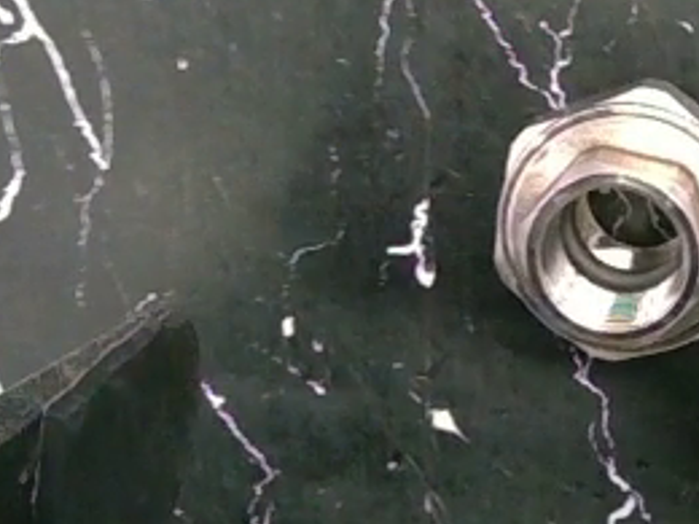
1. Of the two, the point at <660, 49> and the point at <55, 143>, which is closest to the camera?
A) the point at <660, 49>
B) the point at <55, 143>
A)
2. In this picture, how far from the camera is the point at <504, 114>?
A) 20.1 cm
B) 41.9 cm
A)
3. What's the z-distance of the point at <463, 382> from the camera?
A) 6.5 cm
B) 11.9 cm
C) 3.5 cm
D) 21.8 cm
D)
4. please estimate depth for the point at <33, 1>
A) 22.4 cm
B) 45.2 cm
A)
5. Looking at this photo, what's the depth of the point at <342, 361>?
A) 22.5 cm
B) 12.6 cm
A)
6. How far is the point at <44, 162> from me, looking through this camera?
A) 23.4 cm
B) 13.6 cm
A)
